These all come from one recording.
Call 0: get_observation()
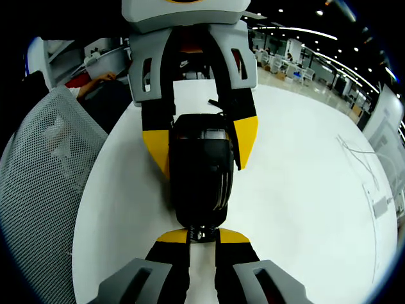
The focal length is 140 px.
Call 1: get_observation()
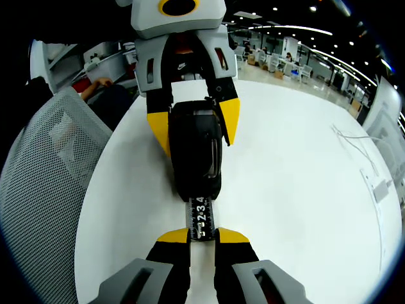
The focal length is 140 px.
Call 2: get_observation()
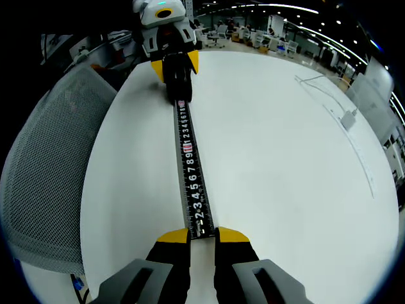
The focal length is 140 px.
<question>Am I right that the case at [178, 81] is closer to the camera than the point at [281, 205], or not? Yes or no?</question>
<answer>No</answer>
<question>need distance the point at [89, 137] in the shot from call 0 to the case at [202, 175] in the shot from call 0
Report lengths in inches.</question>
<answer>10.5 inches</answer>
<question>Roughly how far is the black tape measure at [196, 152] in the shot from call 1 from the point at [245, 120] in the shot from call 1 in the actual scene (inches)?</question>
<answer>6.9 inches</answer>
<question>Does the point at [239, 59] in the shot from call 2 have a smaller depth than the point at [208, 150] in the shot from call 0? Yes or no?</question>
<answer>No</answer>
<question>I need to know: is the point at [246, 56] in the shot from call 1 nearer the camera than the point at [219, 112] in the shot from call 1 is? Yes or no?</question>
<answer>No</answer>
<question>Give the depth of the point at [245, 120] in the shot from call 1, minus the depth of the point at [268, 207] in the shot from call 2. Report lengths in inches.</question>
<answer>4.7 inches</answer>
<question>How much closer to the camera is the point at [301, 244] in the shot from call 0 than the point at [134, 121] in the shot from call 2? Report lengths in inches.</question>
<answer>4.5 inches</answer>
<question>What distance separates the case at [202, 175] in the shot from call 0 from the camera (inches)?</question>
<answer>3.3 inches</answer>
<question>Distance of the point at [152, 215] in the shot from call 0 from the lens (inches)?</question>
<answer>5.1 inches</answer>
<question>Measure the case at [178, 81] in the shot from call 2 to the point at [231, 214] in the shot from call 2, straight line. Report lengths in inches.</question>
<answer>8.4 inches</answer>
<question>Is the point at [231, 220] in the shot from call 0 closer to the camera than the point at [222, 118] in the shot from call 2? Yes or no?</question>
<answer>Yes</answer>
